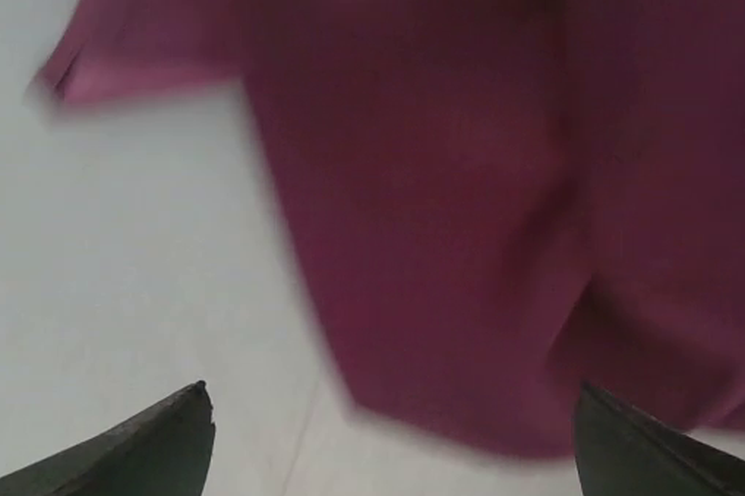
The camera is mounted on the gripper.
the cloth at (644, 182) side relative to gripper (left/right) - right
end effector approach distance the cloth - 5.7 centimetres
